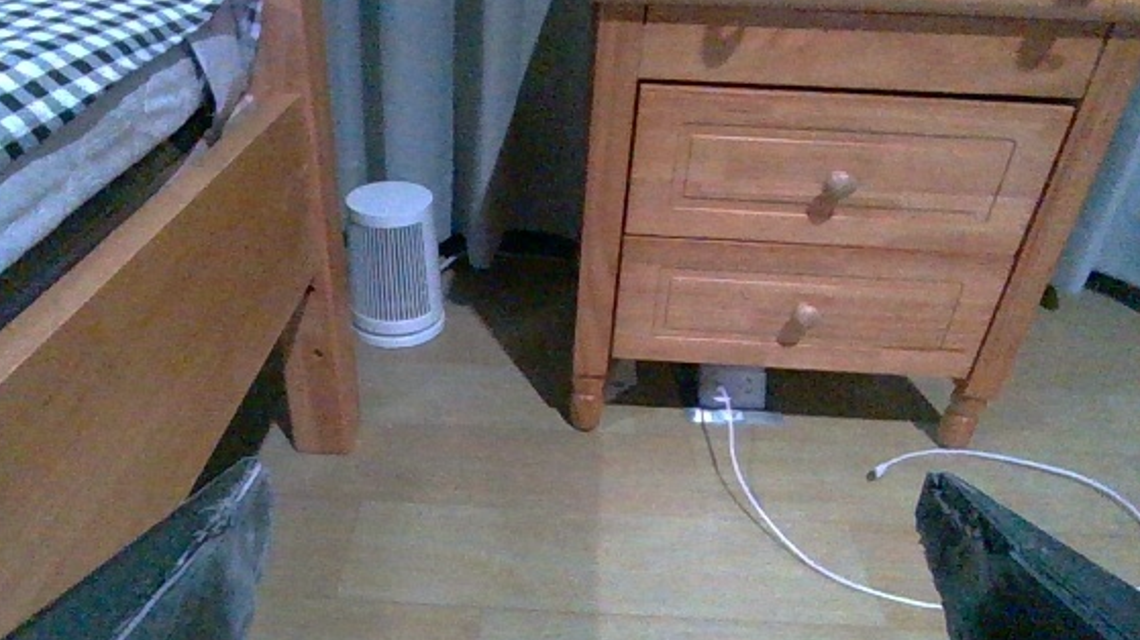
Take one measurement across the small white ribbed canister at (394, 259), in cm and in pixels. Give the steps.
Actual size ≈ 22.4 cm
Edge pixels: (388, 181), (401, 348)
Size in pixels = sqrt((401 - 388)^2 + (348 - 181)^2) = 168 px
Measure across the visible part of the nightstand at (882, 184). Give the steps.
Actual size ≈ 46.2 cm
Edge pixels: (589, 172), (1086, 194)
Size in pixels = sqrt((1086 - 589)^2 + (194 - 172)^2) = 497 px
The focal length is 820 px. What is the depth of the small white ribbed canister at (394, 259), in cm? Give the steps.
Distance = focal length * actual size / size in pixels = 820 * 22.4 / 168 = 109.3 cm
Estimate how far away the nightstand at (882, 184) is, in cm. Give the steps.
Distance = focal length * actual size / size in pixels = 820 * 46.2 / 497 = 76.2 cm
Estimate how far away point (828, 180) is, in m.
0.77
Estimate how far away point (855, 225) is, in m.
0.79
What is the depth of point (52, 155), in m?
0.40
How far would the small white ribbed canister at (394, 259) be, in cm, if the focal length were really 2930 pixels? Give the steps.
Distance = focal length * actual size / size in pixels = 2930 * 22.4 / 168 = 390.7 cm
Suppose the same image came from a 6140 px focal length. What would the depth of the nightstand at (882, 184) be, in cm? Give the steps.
Distance = focal length * actual size / size in pixels = 6140 * 46.2 / 497 = 570.8 cm
